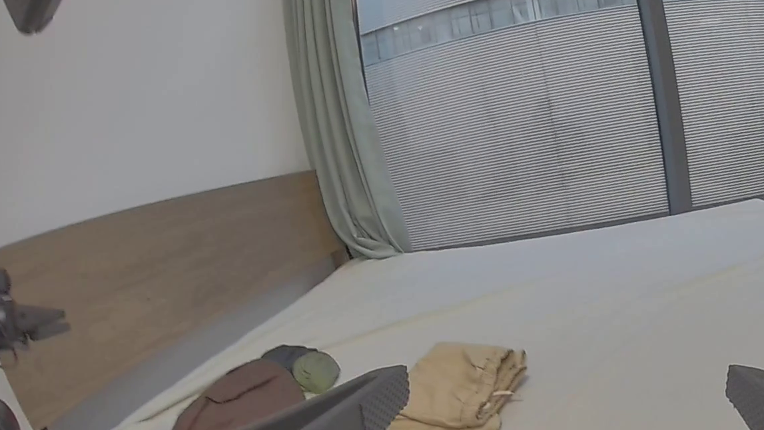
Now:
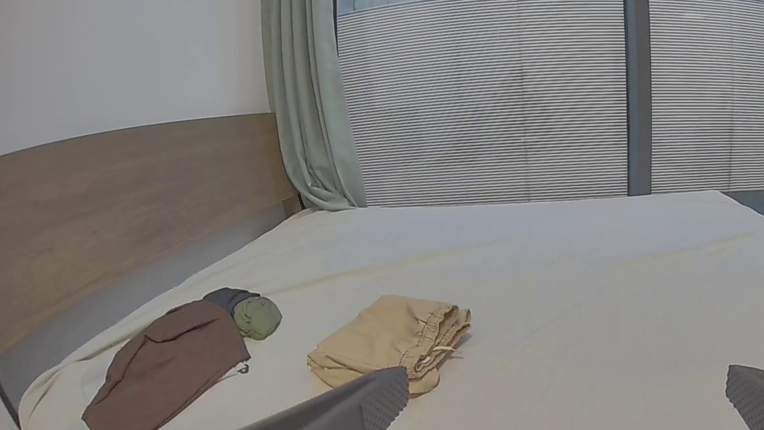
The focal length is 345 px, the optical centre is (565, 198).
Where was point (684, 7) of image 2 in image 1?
[700, 14]
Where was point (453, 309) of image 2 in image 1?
[509, 353]
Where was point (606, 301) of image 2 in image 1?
[659, 329]
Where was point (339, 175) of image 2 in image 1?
[383, 223]
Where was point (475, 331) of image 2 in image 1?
[531, 372]
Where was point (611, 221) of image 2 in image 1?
[655, 241]
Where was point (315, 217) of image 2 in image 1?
[363, 266]
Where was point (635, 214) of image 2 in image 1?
[676, 233]
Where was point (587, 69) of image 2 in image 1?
[614, 88]
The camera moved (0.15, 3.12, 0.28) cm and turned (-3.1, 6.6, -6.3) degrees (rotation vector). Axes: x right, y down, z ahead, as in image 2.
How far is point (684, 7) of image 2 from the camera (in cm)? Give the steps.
Match in image 1: (700, 14)
Lens distortion: too large to triangulate
Depth ≈ 138.9 cm
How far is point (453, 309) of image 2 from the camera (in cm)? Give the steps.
Match in image 1: (509, 353)
Lens distortion: too large to triangulate
Depth ≈ 58.2 cm
